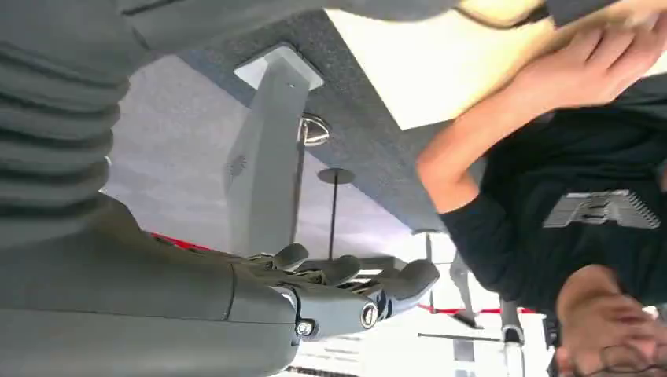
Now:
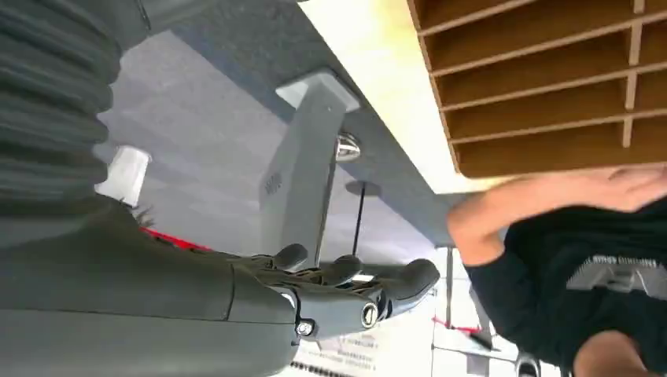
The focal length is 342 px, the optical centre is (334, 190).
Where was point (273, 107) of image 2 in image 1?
[232, 89]
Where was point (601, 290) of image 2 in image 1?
[577, 228]
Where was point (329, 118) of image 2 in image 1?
[293, 96]
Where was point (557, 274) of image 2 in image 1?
[533, 215]
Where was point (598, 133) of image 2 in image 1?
out of view
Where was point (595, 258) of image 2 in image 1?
[569, 195]
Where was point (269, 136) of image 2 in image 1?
[233, 125]
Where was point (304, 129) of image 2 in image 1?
[266, 105]
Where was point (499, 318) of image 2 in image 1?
[479, 266]
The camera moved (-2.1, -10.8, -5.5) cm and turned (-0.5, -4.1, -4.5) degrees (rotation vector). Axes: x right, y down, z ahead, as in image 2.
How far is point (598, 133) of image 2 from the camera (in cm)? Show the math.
Match in image 1: out of view, so can't triangulate
Depth ≈ 21.2 cm
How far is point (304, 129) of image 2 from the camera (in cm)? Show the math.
Match in image 1: (266, 105)
Lens distortion: small
Without the rotation = (266, 105) rotated by (0.5, 4.1, 4.5) degrees = (298, 99)
Disparity in y = 99 - 129 = -30 px
Pixels from centre = 99 - 190 = -91 px
Depth = (focal length * move down - pixels from centre * move ahead) / disparity = (342 * (-10.8) - (-91) * (-5.5)) / (-30) = (-3693.6 - 500.5) / (-30) = -4194.1 / (-30) = 139.8 cm
